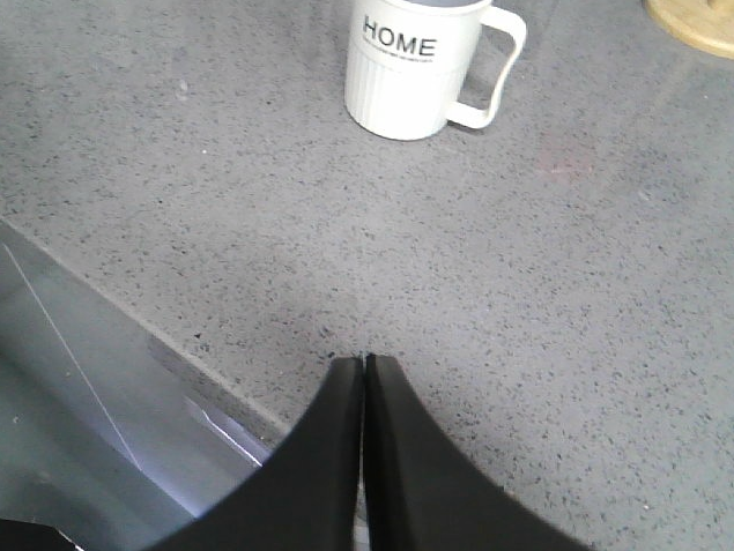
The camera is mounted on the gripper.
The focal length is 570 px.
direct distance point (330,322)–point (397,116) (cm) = 15.0
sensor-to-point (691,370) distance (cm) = 30.9
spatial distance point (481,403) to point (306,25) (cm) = 31.6
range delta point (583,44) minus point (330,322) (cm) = 18.9
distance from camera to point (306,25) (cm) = 43.6
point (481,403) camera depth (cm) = 27.9
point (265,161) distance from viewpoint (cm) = 35.5
